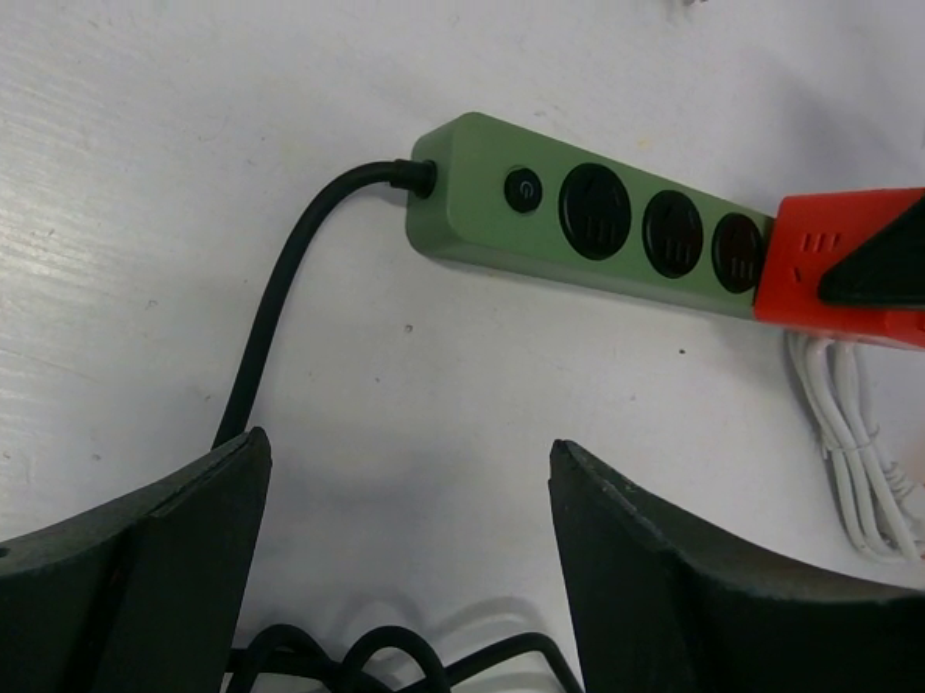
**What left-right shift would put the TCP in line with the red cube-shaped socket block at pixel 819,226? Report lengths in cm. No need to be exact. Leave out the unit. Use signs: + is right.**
+17

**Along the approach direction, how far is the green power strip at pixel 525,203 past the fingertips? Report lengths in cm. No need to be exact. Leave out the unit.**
10

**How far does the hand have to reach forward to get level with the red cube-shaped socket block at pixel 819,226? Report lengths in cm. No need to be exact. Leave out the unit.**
14

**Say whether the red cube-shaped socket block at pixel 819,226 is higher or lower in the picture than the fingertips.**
Higher

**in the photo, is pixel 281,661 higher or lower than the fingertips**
Lower

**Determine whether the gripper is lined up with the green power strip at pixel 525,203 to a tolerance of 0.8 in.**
No

